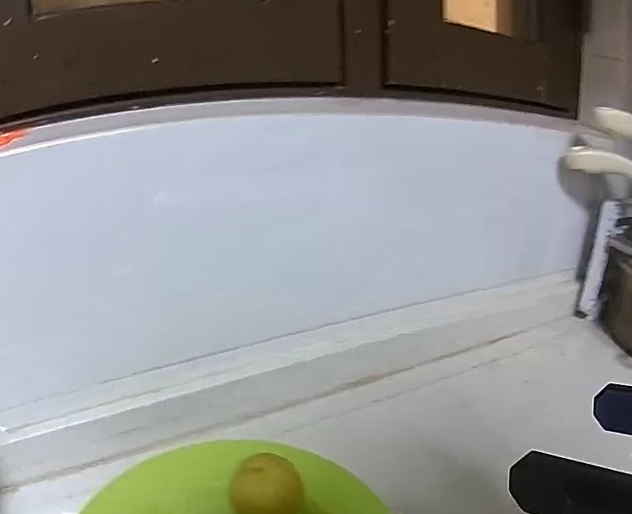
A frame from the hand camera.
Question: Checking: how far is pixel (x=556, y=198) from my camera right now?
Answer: 0.581 m

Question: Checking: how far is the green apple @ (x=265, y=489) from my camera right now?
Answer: 0.293 m

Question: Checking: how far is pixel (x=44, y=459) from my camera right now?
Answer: 0.336 m

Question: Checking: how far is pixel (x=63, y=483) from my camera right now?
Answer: 0.338 m

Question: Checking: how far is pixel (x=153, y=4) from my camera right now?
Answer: 0.363 m

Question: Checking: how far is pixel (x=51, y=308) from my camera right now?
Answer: 0.325 m

